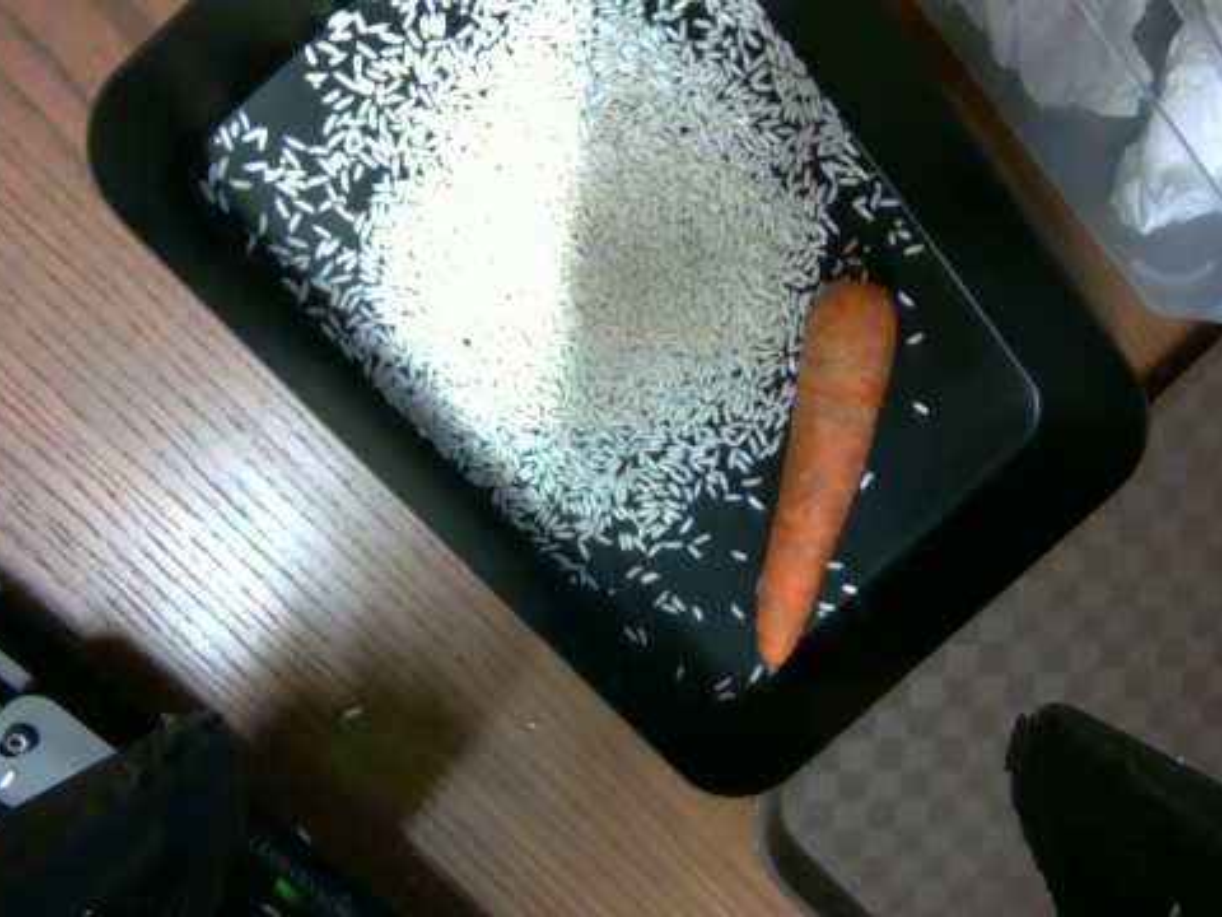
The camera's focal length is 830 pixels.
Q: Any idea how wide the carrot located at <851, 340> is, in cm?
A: I'd say 2.3 centimeters.
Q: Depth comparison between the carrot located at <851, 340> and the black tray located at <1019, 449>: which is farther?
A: Probably the black tray.
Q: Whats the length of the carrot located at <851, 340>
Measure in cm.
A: About 12.7 centimeters.
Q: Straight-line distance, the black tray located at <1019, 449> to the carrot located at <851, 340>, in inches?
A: Roughly 3.5 inches.
